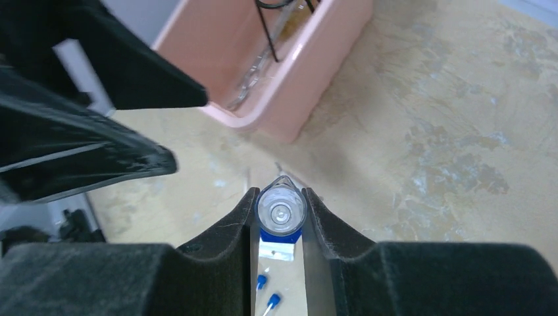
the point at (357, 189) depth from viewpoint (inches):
14.9
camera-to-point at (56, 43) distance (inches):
6.7
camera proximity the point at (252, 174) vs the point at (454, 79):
point at (454, 79)
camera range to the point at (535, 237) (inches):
11.7
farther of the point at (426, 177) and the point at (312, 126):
point at (312, 126)
